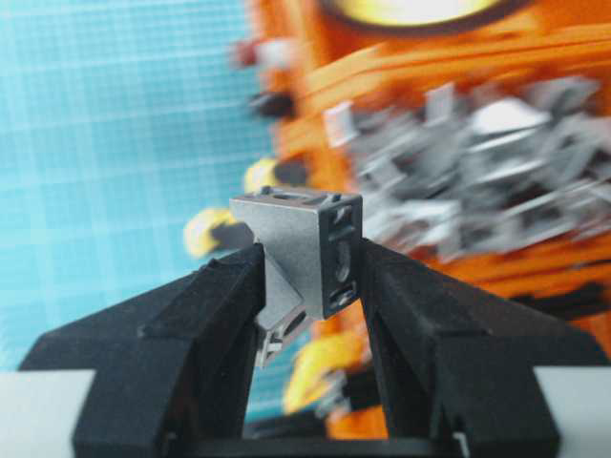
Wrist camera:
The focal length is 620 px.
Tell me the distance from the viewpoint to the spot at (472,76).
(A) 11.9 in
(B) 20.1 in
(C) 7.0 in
A
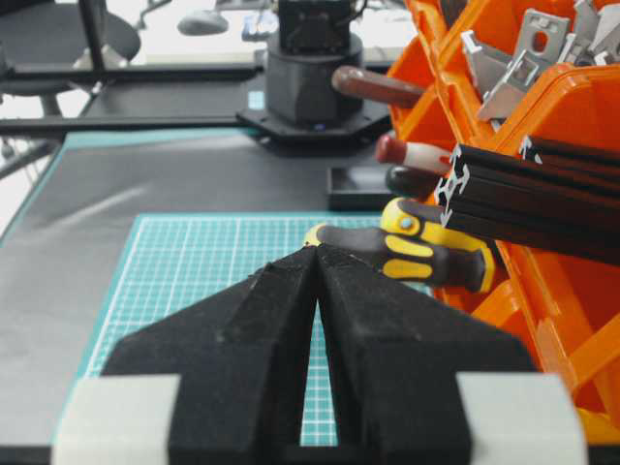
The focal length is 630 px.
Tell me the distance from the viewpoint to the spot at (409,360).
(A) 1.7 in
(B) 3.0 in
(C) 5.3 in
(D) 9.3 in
B
